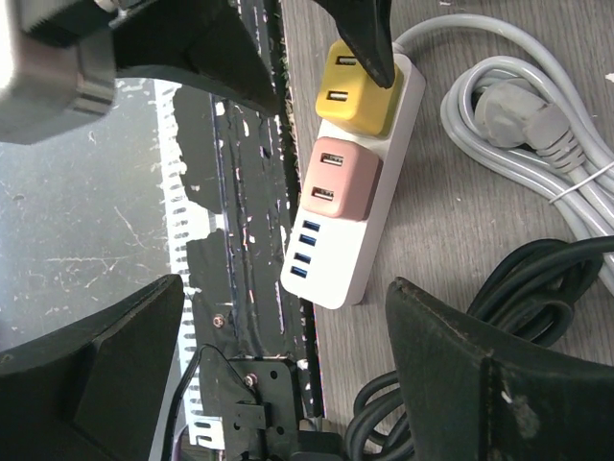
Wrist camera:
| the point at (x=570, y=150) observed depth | 0.210 meters |
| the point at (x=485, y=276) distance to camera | 0.246 meters |
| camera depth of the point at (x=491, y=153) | 0.231 meters |
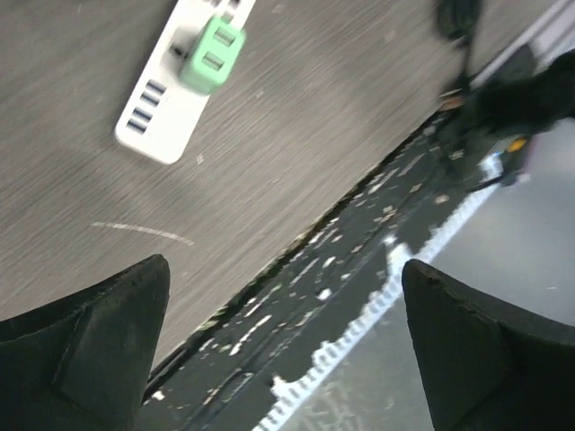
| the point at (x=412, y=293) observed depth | 0.132 meters |
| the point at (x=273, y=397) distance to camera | 0.379 meters |
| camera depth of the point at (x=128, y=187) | 0.307 meters |
